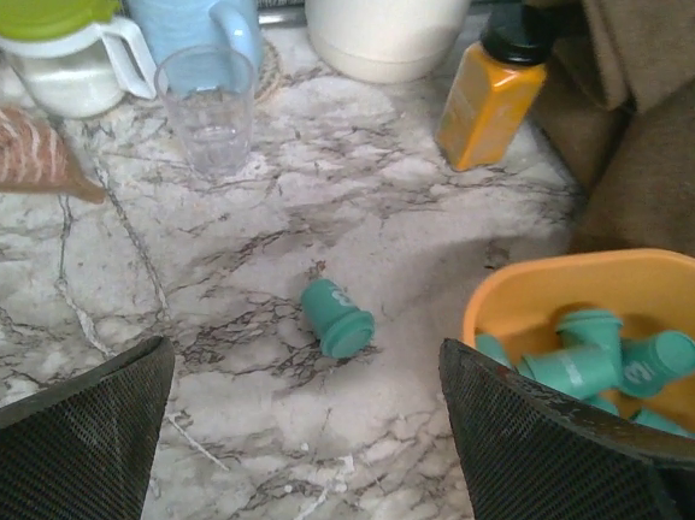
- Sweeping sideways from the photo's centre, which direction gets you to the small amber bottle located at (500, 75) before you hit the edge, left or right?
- right
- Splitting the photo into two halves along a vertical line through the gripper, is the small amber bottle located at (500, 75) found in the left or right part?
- right
